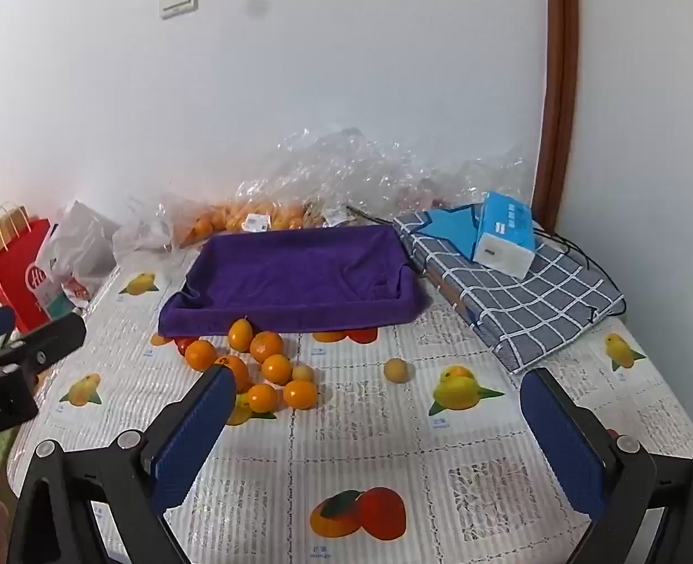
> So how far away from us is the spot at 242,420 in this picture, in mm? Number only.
335
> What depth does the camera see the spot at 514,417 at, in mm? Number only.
308
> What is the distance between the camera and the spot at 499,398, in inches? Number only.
13.0
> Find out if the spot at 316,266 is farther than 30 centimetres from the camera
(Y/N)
Y.
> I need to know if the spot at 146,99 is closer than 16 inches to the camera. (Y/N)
N.
